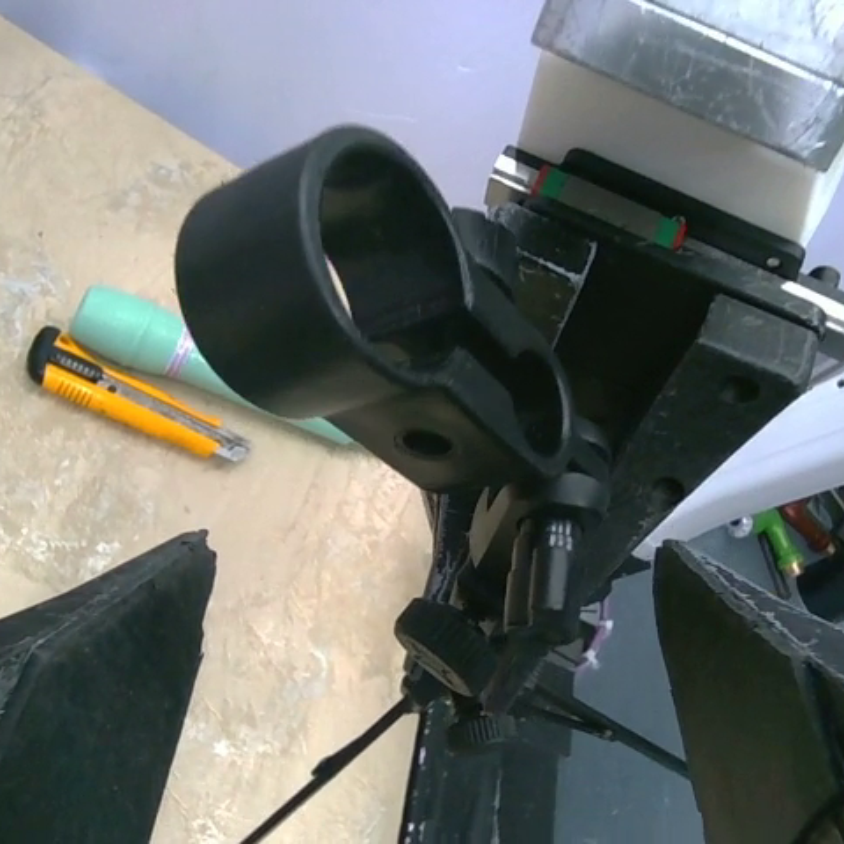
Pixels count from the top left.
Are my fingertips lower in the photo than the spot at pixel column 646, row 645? No.
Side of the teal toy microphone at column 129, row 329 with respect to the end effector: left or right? Going by the photo, left.
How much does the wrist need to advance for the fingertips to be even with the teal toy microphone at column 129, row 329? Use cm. About 27.9 cm, forward only.
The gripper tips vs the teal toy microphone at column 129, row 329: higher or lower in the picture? The gripper tips are lower in the picture.
